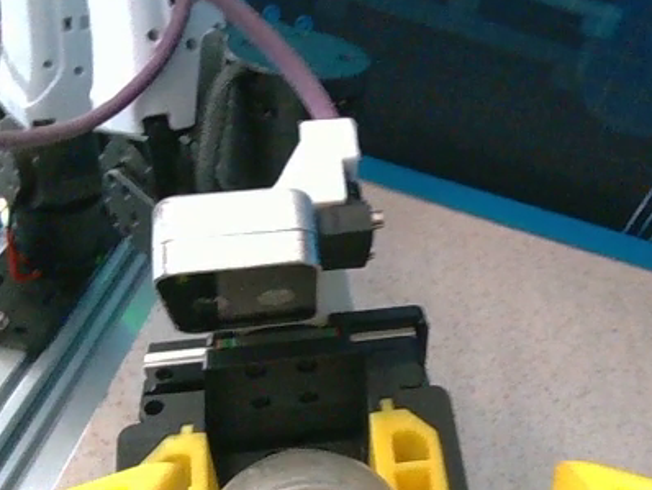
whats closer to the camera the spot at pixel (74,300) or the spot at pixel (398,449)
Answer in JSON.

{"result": "spot at pixel (398,449)"}

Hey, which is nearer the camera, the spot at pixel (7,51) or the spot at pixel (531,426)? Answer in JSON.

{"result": "spot at pixel (7,51)"}

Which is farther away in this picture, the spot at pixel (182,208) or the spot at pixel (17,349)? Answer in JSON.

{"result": "spot at pixel (17,349)"}

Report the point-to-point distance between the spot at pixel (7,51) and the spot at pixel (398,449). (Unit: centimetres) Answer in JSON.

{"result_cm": 34.0}

